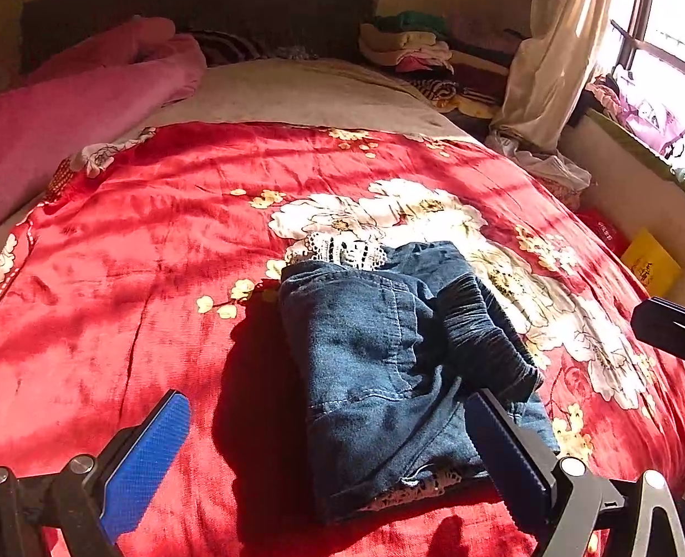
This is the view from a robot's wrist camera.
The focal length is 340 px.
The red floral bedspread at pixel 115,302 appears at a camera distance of 24.2 cm.
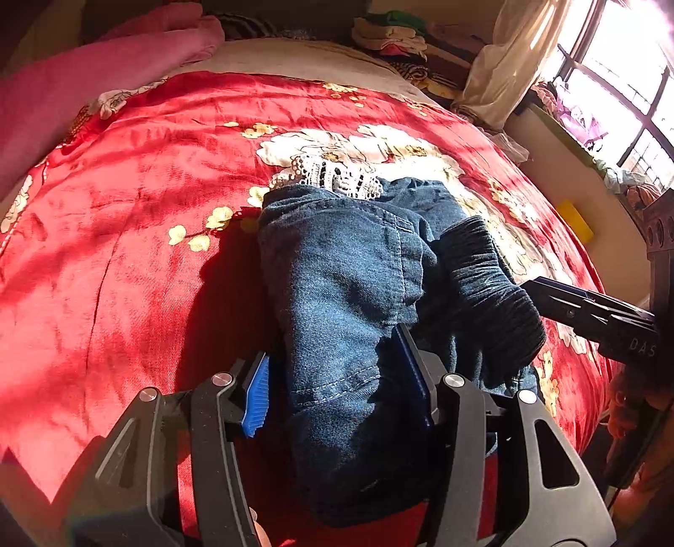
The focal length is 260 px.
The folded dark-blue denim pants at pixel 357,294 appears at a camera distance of 11.2 cm.
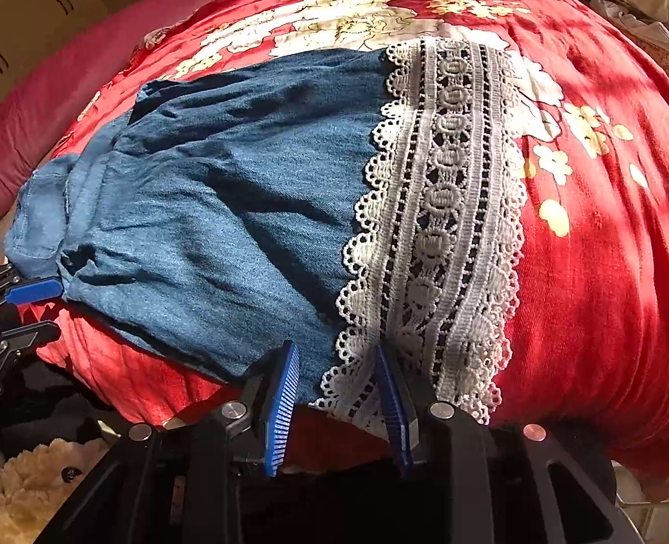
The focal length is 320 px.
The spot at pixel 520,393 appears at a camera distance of 10.4 cm.
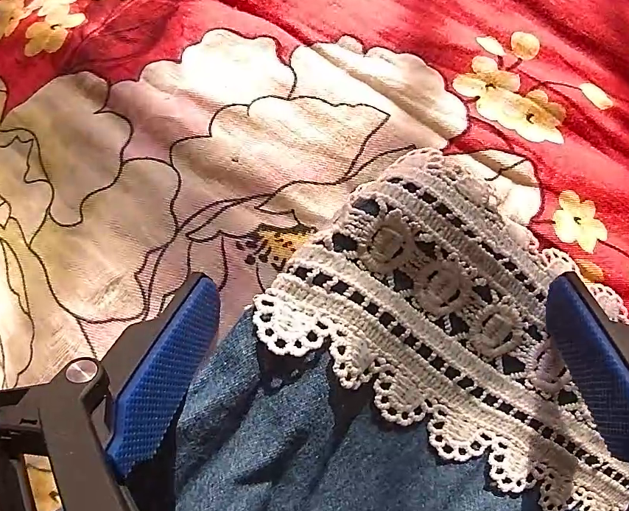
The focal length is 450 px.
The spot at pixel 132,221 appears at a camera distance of 13.1 cm.
